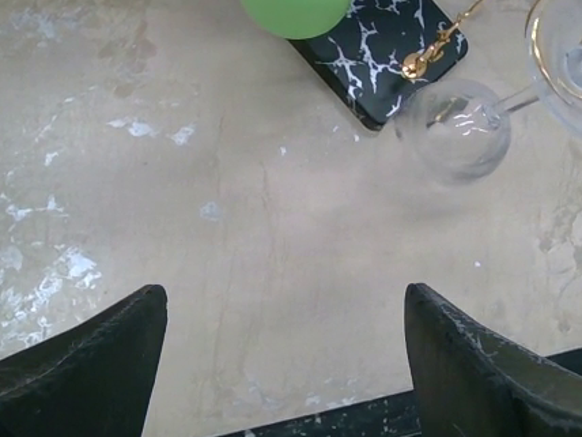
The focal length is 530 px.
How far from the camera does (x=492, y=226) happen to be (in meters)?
0.505

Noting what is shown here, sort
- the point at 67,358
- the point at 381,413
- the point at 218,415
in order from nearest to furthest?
the point at 67,358, the point at 218,415, the point at 381,413

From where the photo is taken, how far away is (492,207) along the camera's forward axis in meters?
0.509

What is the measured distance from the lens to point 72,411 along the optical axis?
0.092m

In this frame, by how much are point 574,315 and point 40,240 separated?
1.605 feet

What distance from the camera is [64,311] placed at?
0.415 metres

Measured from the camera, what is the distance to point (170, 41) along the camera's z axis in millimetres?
468

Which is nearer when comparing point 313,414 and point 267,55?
point 313,414

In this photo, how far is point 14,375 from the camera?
85mm

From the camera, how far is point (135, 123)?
45.0 cm

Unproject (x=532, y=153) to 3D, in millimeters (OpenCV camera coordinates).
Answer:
(247, -67, 528)

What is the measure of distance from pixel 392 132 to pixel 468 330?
0.410 meters

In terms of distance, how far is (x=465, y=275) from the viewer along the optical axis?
19.30 inches

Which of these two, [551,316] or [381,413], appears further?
[551,316]

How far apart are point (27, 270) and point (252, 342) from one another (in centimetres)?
18.3

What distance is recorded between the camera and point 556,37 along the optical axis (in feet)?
0.715

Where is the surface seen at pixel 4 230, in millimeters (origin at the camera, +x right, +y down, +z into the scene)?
(-221, 9, 416)

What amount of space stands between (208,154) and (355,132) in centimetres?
13.7

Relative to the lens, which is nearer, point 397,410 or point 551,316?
point 397,410

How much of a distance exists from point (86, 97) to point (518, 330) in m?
0.441

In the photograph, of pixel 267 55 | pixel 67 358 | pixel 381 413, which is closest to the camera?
pixel 67 358

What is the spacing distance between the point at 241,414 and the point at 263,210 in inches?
6.62

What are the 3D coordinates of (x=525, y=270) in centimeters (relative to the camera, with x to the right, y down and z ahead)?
(22.8, 5.0, 50.4)
